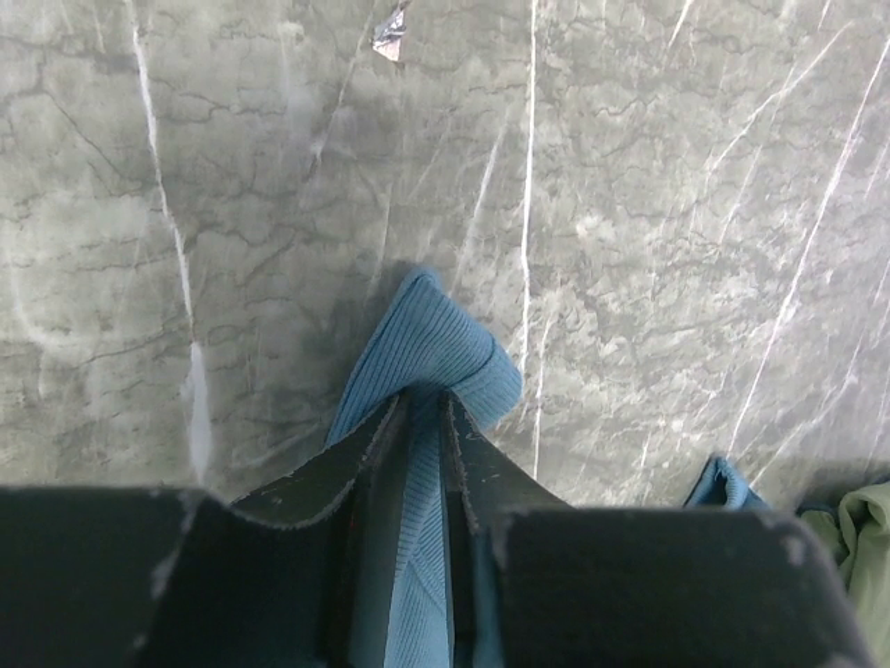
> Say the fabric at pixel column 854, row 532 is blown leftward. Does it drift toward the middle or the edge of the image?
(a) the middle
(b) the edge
(a)
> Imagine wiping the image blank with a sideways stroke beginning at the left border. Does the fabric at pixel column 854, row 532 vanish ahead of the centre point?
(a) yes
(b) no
(b)
